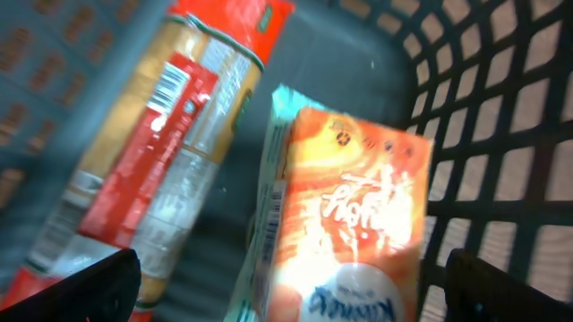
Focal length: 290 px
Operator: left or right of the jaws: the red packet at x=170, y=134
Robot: Left.
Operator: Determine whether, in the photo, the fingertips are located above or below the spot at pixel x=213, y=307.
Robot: Above.
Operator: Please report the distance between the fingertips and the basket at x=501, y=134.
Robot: 13.3 centimetres.
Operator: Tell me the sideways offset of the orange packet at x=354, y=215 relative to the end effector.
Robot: 2.3 centimetres to the right.
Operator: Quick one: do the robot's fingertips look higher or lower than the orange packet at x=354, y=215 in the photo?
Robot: Lower.
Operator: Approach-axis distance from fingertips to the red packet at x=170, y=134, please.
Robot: 10.3 centimetres.
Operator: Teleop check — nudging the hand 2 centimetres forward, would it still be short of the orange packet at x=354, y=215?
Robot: Nope.
